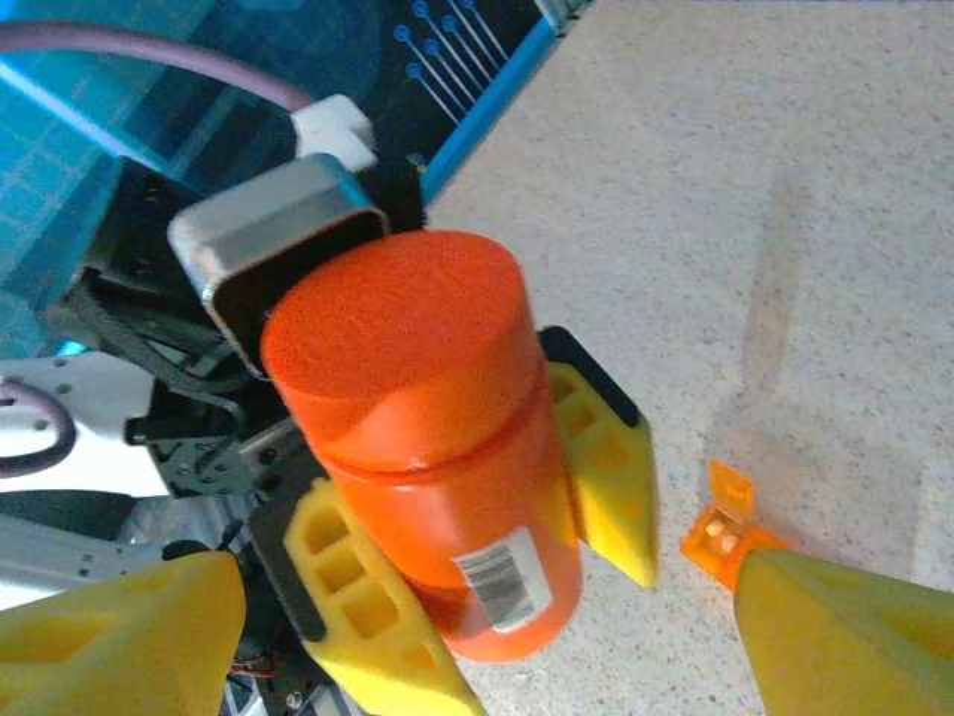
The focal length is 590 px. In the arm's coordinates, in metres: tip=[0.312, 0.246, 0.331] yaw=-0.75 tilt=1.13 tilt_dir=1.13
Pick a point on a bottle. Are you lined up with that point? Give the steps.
Bottle: pixel (434, 449)
Going straight down, the gripper lands at: (804, 697)
Offset right in the picture ≈ -0.004 m
Offset up in the picture ≈ 0.019 m
Picture right, in the arm's axes = (cos(yaw), sin(yaw)) = (cos(-0.75), sin(-0.75)) = (0.732, -0.682)
Picture up, in the arm's axes = (-sin(yaw), cos(yaw)) = (0.682, 0.732)
Move = offset right × picture right + offset up × picture up = -0.004 × (0.732, -0.682) + 0.019 × (0.682, 0.732) = (0.010, 0.017) m
Goal = tip + move = (0.312, 0.246) + (0.010, 0.017) = (0.322, 0.263) m
Distance to move = √(0.010² + 0.017²) = 0.01972 m
Lined up (within 0.02 m)? 0.01972 < 0.02, so yes
